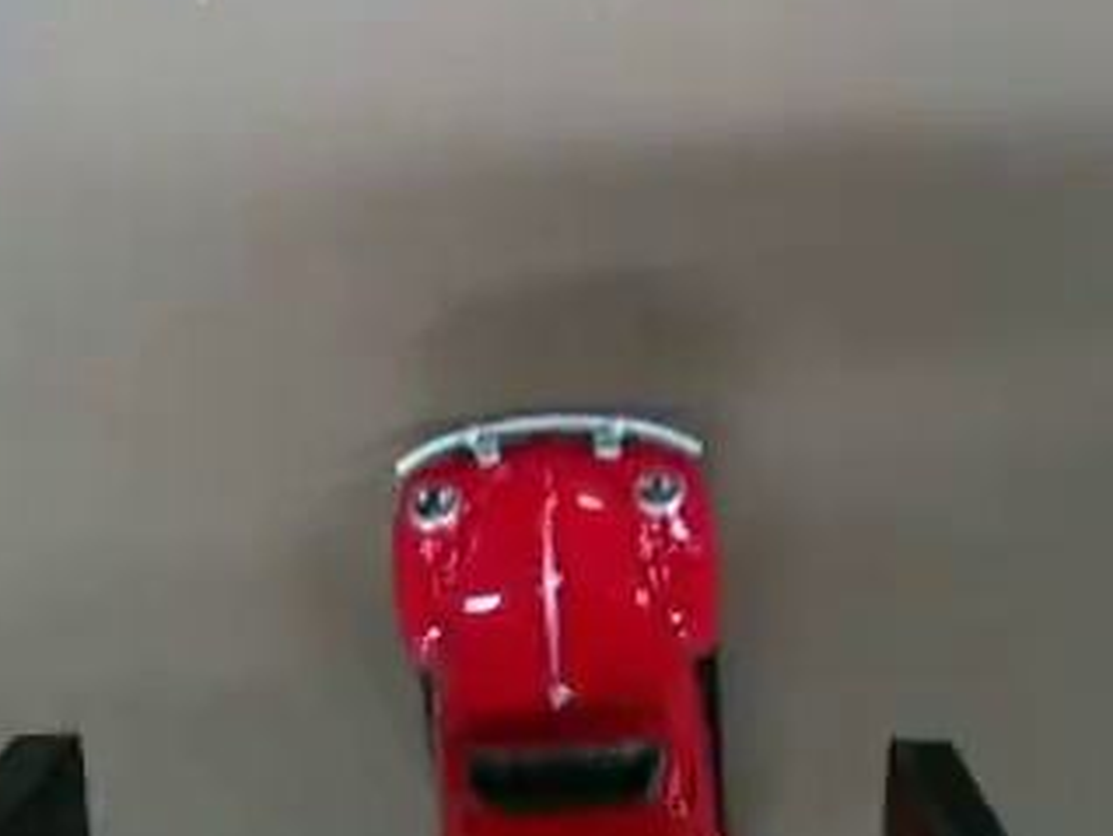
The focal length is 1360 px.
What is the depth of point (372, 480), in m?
0.205
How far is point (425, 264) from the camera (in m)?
0.197
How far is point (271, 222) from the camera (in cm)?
19.6
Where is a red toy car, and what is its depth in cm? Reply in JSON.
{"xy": [561, 757], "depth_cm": 17.6}
